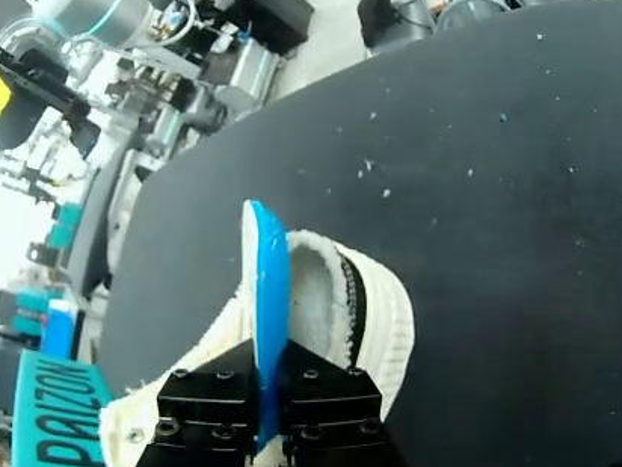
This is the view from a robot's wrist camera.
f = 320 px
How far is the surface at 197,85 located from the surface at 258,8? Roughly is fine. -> ~0.8 metres
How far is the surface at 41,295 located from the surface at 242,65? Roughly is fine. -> ~1.8 metres
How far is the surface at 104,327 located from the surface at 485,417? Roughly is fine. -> ~0.6 metres
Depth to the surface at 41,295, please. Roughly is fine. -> ~1.3 metres
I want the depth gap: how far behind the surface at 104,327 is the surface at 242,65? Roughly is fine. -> ~1.2 metres
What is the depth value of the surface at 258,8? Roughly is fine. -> ~1.7 metres
